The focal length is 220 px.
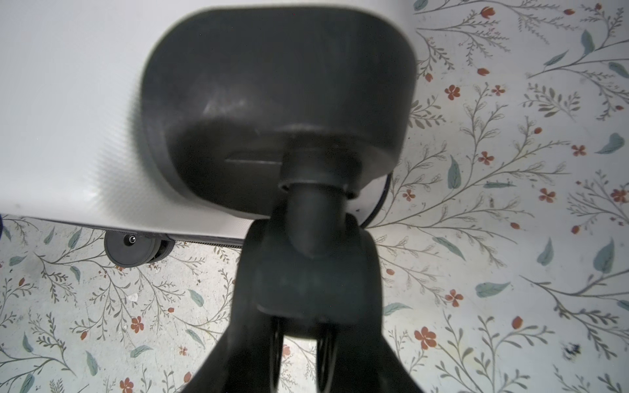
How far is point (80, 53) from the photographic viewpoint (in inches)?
2.55

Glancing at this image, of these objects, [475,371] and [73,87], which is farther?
[475,371]

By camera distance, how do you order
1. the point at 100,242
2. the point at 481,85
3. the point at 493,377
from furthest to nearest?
the point at 100,242
the point at 481,85
the point at 493,377

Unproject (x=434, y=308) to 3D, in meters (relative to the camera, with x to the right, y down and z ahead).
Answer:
(0.131, 0.109, 0.220)

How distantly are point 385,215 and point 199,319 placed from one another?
24.3cm

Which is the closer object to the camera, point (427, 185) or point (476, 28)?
point (427, 185)

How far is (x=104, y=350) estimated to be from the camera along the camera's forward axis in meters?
0.272

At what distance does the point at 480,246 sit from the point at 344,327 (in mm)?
237

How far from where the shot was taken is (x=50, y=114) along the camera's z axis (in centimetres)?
6.4

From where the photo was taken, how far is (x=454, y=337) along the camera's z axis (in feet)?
0.697

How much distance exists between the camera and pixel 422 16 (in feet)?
0.908

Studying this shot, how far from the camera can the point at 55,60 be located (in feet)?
0.217

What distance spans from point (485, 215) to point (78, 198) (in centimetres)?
30.0

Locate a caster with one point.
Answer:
[306, 278]

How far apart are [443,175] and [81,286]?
471 millimetres

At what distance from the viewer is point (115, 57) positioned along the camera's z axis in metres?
0.062

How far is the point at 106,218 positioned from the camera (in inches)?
2.65

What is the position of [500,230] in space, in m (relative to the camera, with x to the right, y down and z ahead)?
(0.199, 0.037, 0.221)
